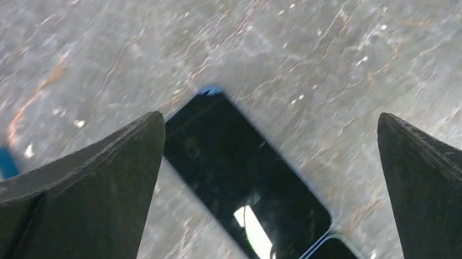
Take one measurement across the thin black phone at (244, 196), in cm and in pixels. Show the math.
Physical span ≈ 6.9 cm
Opposite edges: (217, 220), (285, 162)
Span in the image = sqrt((285 - 217)^2 + (220 - 162)^2) = 89 px
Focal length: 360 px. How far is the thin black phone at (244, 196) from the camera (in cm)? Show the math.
Depth = focal length * physical span / span in the image = 360 * 6.9 / 89 = 27.9 cm
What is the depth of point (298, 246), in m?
0.271
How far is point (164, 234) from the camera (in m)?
0.282
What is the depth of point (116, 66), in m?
0.307
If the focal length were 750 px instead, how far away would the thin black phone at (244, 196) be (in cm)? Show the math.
Depth = focal length * physical span / span in the image = 750 * 6.9 / 89 = 58.1 cm
